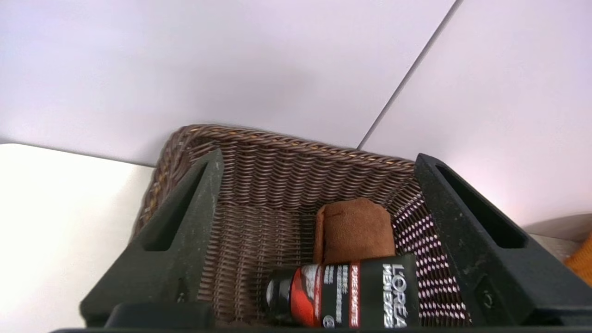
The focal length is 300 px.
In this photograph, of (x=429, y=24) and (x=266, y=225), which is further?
(x=266, y=225)

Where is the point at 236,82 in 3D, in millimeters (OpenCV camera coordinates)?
(-49, -71, 246)

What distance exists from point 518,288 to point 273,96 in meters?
0.22

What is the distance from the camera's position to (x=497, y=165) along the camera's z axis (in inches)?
12.81

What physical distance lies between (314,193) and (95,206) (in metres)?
0.24

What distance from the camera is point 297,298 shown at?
254 millimetres

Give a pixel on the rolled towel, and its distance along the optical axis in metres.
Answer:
(355,229), 0.293 metres

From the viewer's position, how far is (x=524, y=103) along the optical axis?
0.25 metres

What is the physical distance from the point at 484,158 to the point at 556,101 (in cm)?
8.4

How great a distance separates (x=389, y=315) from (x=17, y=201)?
0.38 m

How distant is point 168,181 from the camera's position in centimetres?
24.4

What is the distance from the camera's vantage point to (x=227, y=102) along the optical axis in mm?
267

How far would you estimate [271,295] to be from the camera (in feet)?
0.89

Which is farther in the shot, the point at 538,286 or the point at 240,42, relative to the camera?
the point at 240,42

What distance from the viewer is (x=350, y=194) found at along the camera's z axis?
0.34 m

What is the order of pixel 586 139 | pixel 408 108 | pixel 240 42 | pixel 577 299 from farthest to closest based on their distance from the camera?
pixel 586 139 → pixel 408 108 → pixel 240 42 → pixel 577 299

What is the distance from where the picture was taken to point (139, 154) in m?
0.34

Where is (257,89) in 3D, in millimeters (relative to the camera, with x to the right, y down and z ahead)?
(-32, -67, 253)

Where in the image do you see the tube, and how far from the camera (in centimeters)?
[344,296], 24.4 centimeters
